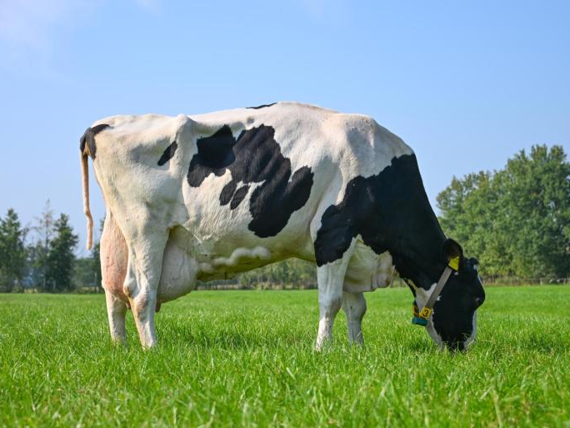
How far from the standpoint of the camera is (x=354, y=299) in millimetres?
6340

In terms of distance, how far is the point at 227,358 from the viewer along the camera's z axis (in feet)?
15.1

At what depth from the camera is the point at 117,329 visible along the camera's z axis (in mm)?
6603

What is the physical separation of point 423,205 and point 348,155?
1012 millimetres

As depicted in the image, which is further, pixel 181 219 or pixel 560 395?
pixel 181 219

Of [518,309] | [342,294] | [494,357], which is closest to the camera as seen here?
[494,357]

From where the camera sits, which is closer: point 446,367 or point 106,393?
point 106,393

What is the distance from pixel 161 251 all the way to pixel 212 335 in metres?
1.84

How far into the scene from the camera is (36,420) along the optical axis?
9.42 ft

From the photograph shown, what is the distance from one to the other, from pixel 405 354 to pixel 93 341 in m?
3.50

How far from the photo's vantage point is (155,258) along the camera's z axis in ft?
19.9

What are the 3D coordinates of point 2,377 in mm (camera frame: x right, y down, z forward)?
(-1946, 1127, 4077)

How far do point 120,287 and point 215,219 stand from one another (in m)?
1.48

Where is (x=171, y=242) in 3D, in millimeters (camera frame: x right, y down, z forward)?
(-1203, 300, 6213)

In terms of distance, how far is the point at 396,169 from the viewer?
5.99 metres

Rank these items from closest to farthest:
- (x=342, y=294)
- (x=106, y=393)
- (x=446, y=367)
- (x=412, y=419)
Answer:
(x=412, y=419), (x=106, y=393), (x=446, y=367), (x=342, y=294)

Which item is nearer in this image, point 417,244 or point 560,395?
point 560,395

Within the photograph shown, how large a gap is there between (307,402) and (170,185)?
353 centimetres

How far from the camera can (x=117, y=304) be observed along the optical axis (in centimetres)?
660

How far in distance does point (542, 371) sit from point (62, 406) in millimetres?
3079

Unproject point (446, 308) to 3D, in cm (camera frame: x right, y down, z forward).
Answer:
(168, 98, 606)

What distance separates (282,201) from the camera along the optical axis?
580cm

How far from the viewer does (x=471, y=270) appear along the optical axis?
616 cm
